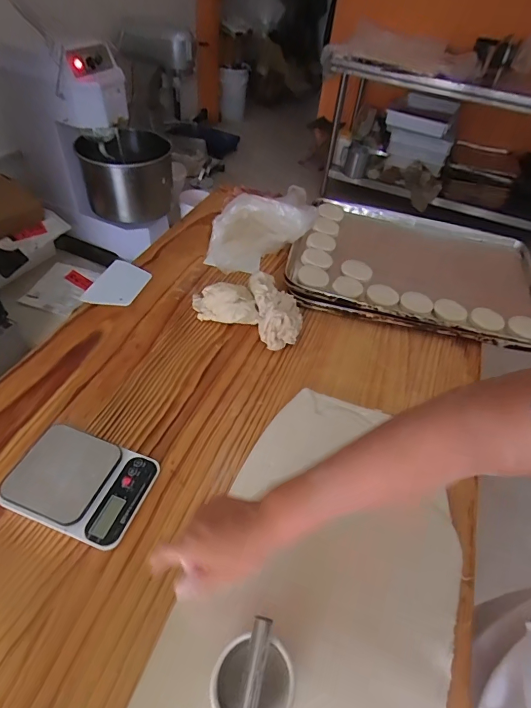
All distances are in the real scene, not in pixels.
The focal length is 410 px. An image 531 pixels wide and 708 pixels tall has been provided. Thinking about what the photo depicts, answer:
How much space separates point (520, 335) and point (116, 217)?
1.34m

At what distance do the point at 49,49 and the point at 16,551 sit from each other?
4.267 ft

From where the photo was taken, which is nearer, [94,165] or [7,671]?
[7,671]

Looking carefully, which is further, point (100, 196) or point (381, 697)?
point (100, 196)

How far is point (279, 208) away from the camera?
78.6 cm

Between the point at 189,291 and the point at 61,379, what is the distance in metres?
0.29

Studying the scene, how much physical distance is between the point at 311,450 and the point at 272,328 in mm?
221

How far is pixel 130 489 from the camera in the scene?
0.55 m

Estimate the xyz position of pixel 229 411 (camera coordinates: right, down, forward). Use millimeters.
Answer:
(-60, 96, 671)

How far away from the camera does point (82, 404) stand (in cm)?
63.9

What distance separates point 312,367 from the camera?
744mm

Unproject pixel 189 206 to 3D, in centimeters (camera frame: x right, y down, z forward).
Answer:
(-29.9, -57.7, 159.1)

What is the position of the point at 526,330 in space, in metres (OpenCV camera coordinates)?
(0.472, -0.042, 0.734)

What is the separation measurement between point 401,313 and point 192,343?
404 millimetres

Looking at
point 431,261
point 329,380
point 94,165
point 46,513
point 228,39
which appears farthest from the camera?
point 228,39

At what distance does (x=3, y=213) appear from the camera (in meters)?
1.39

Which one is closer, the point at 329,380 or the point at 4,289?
the point at 329,380

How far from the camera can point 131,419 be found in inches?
25.23

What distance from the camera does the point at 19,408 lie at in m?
0.64

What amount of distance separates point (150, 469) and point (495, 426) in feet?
1.41

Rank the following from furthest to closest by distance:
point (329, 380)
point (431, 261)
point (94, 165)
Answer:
point (94, 165) → point (431, 261) → point (329, 380)

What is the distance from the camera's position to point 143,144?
4.514 feet

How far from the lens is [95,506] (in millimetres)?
523
